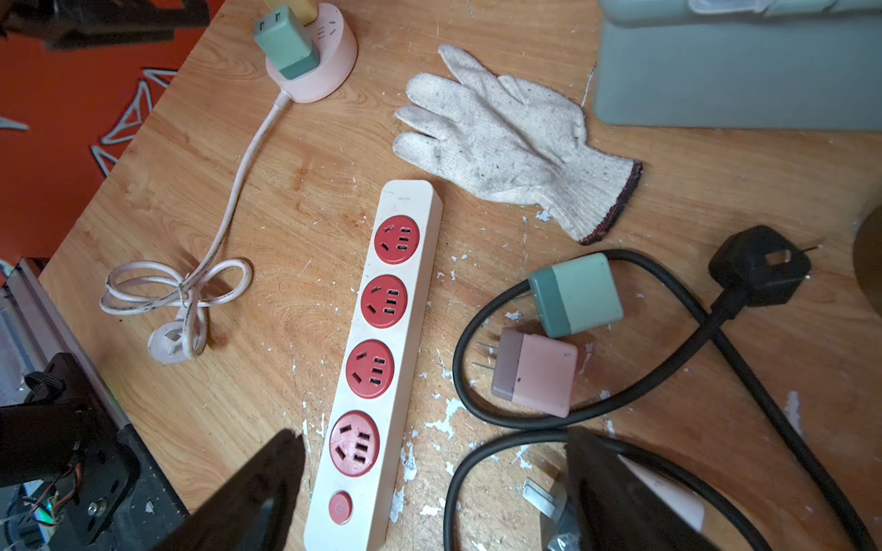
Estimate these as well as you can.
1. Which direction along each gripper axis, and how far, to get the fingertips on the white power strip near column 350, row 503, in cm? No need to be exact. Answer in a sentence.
You'd move 5 centimeters to the left, 12 centimeters down and 5 centimeters forward.
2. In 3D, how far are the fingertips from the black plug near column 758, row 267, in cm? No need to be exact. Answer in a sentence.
Right now, the black plug near column 758, row 267 is 20 centimeters from the gripper tips.
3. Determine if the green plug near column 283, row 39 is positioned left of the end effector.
Yes
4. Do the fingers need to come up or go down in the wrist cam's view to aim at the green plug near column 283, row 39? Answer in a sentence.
To face the green plug near column 283, row 39 head-on, the arm should shift in its camera frame up.
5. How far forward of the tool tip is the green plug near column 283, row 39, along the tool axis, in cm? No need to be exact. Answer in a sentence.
The gripper's remaining advance to be level with the green plug near column 283, row 39 is 28 centimeters.
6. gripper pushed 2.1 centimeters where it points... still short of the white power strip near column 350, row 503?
Yes
